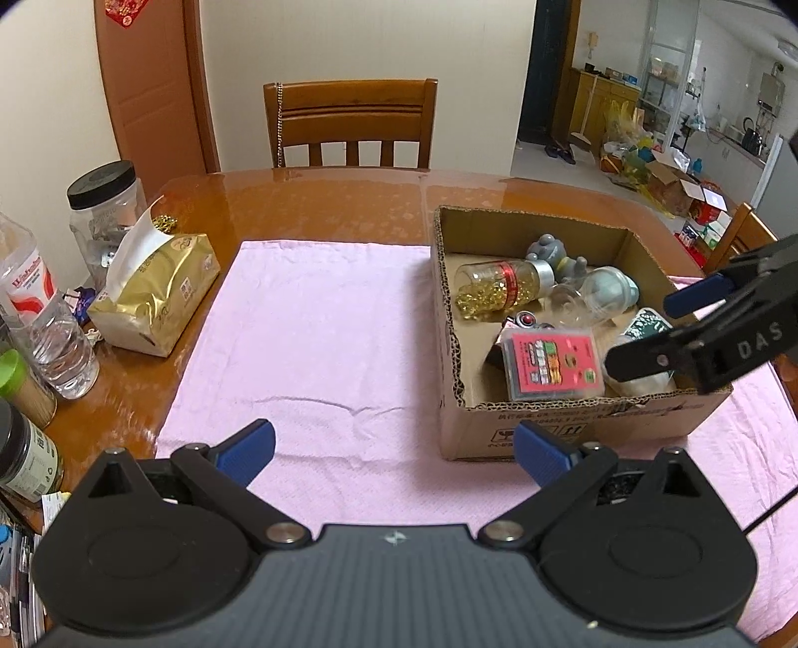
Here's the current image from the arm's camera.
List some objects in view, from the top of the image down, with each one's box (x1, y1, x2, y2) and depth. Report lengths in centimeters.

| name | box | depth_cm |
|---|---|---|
| yellow wooden cabinet | [552, 68, 640, 155] | 281.0 |
| wooden chair | [264, 79, 437, 169] | 72.5 |
| clear plastic container | [67, 161, 148, 292] | 29.2 |
| cardboard box | [432, 207, 731, 460] | 21.3 |
| gold tissue pack | [88, 210, 220, 357] | 29.9 |
| gray plush toy | [526, 234, 587, 285] | 35.1 |
| pink cloth | [157, 241, 798, 640] | 33.0 |
| clear plastic container | [454, 259, 555, 319] | 31.7 |
| clear plastic container | [550, 266, 639, 329] | 31.0 |
| clear plastic container | [501, 328, 604, 401] | 25.0 |

